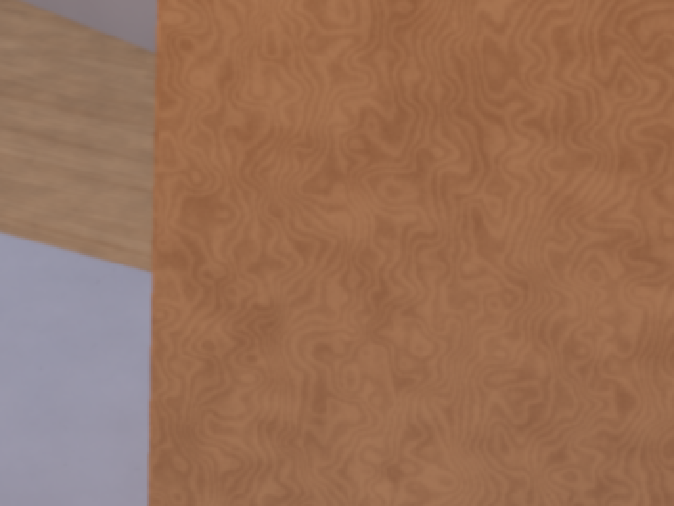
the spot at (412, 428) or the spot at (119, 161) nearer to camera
the spot at (412, 428)
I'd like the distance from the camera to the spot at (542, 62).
Somewhere near 17.8 inches.
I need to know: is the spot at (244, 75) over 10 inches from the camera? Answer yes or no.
yes
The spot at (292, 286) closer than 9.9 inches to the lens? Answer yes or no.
no
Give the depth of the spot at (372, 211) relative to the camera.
Somewhere near 19.2 inches.
